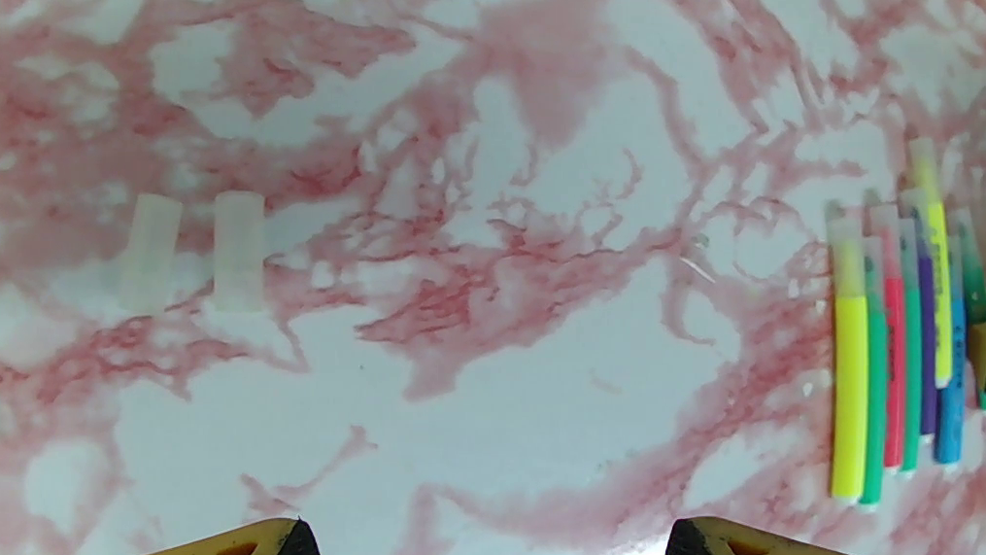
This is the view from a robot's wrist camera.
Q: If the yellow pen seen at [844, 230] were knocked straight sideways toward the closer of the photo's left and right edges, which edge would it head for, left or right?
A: right
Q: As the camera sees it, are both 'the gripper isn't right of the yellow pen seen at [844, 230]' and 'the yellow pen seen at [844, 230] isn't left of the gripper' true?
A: yes
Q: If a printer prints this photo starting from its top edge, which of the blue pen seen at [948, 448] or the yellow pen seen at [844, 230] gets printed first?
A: the yellow pen
